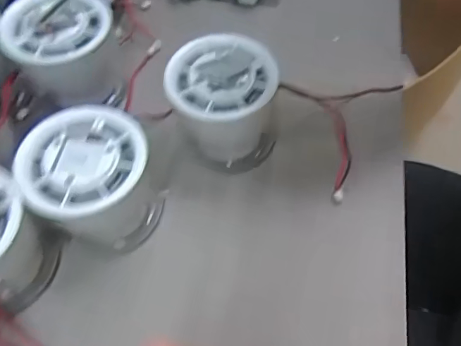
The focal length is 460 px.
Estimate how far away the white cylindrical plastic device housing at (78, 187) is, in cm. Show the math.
Endpoints: (22, 197), (164, 198)
Actual span ≈ 7.1 cm
Apparent span = sqrt((164 - 22)^2 + (198 - 197)^2) = 142 px
Distance = focal length * actual span / apparent span = 460 * 7.1 / 142 = 23.0 cm
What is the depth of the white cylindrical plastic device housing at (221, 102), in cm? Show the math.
Endpoints: (231, 33), (232, 171)
Actual span ≈ 7.7 cm
Apparent span = sqrt((232 - 231)^2 + (171 - 33)^2) = 138 px
Distance = focal length * actual span / apparent span = 460 * 7.7 / 138 = 25.7 cm
